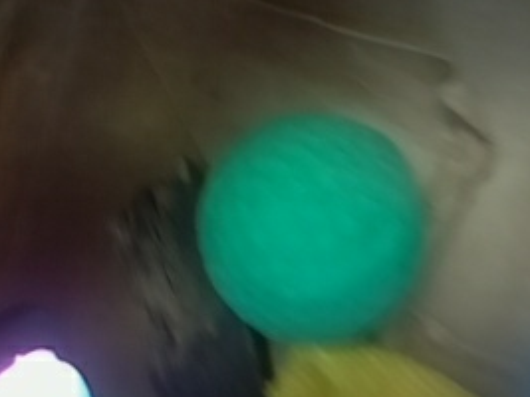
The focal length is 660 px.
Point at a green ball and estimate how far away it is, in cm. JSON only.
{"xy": [310, 215], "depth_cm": 10.5}
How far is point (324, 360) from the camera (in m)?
0.107
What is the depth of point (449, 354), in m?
0.129
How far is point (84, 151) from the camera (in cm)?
14.8
